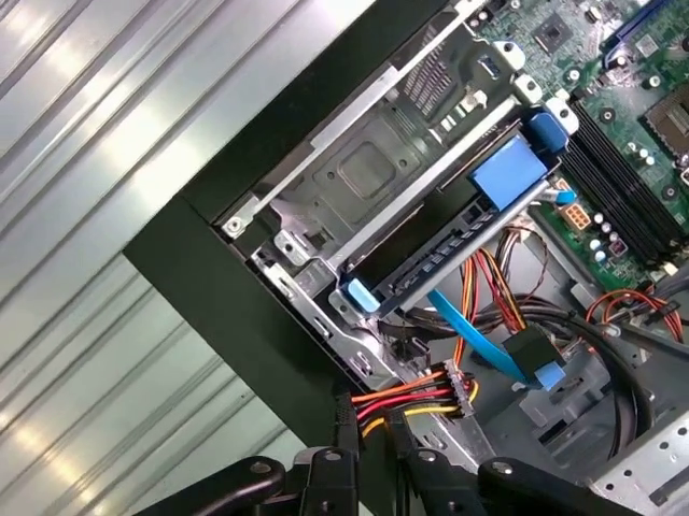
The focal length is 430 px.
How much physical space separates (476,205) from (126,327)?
308 millimetres

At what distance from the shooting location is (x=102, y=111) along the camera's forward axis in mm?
337

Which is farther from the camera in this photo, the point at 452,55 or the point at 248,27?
the point at 248,27

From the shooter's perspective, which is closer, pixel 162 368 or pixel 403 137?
pixel 403 137

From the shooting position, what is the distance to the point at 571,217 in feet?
1.008

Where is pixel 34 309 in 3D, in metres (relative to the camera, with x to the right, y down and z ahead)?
(-0.264, 0.039, 0.359)

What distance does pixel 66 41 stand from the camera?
0.330 m

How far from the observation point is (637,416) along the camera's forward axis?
23.3cm

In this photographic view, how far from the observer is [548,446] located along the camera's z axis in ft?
1.104

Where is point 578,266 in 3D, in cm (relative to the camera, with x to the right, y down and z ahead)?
(18.2, 0.2, 32.9)

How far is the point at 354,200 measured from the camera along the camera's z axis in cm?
33.5

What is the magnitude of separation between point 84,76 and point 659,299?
0.464 meters

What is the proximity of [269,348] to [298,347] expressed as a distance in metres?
0.012

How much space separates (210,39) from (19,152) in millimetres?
181

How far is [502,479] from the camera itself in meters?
0.101

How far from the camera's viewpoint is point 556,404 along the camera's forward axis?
0.955 ft

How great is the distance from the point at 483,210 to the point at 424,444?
0.106 meters

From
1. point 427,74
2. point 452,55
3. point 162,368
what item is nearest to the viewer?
point 452,55

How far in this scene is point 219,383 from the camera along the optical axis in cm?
36.2

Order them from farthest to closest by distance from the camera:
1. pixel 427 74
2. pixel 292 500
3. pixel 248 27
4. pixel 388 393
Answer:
pixel 248 27 → pixel 427 74 → pixel 388 393 → pixel 292 500

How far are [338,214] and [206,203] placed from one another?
0.573ft

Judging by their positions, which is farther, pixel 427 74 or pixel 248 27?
pixel 248 27

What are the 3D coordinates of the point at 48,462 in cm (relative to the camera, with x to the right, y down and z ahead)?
(-26.2, 17.7, 37.4)
